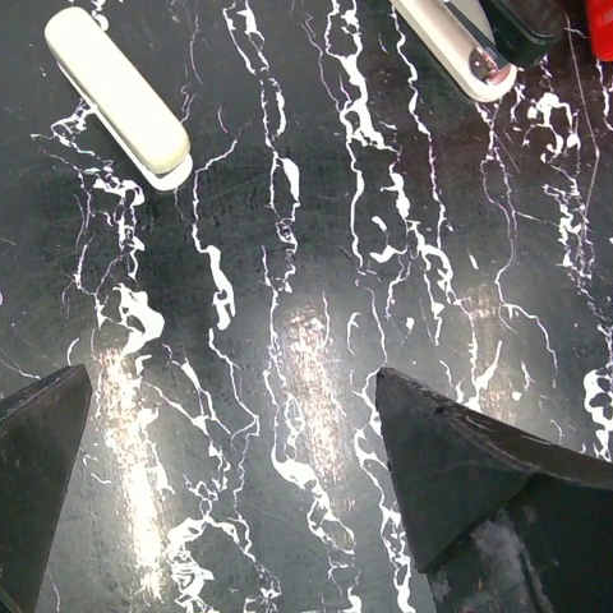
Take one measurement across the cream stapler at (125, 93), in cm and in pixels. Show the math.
True span: about 3.1 cm
Edge pixels: (97, 115), (144, 79)
Apparent span = sqrt((144 - 97)^2 + (115 - 79)^2) = 59 px
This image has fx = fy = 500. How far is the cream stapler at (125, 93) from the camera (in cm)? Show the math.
Distance = focal length * true span / apparent span = 500 * 3.1 / 59 = 26.3 cm
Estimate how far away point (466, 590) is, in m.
0.091
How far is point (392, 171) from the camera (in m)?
0.322
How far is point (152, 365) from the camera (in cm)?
31.1
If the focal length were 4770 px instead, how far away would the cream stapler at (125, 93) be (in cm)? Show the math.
Distance = focal length * true span / apparent span = 4770 * 3.1 / 59 = 250.6 cm
